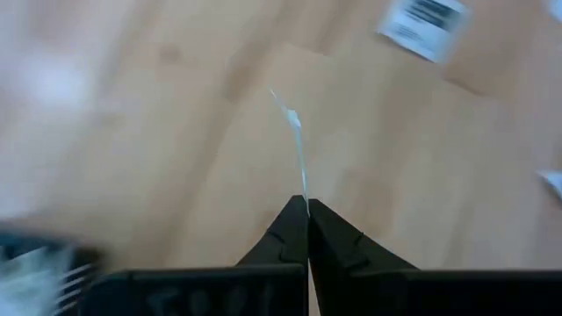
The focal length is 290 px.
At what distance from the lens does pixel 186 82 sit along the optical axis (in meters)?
0.233

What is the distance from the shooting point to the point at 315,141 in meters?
0.214

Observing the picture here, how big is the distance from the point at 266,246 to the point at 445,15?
24.6 cm

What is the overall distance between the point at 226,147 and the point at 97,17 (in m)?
0.172

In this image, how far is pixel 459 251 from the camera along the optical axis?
192 mm

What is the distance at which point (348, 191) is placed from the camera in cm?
20.5

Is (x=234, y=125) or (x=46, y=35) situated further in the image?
(x=46, y=35)

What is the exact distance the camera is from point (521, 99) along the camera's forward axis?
8.16 inches

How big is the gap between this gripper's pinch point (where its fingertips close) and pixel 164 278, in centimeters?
7.8

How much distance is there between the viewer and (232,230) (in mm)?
207

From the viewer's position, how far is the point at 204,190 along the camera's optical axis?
21.4 cm

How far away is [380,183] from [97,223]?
0.215m

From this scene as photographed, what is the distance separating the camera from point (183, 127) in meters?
0.225

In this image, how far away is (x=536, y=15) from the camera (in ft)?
0.716

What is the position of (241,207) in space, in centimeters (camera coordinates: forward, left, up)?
(21.0, 3.1, -3.5)

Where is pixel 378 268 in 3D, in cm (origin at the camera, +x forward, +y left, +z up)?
(5.8, -1.9, -2.2)

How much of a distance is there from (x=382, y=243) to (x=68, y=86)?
0.283 metres

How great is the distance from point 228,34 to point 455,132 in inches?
7.63

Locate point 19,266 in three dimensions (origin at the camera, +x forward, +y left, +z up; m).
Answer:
(0.208, 0.195, -0.078)

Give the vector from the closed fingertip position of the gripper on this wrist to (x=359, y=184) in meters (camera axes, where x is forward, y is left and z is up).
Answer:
(0.096, -0.045, 0.001)

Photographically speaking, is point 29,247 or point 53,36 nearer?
point 29,247

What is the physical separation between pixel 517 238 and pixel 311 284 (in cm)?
14.3

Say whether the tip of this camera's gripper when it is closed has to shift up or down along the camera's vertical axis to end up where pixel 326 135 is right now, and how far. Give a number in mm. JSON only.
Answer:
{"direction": "up", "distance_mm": 38}

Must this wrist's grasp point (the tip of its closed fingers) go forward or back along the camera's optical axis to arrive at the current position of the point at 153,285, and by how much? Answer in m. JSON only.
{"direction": "back", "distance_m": 0.074}

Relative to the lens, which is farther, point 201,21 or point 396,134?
point 201,21
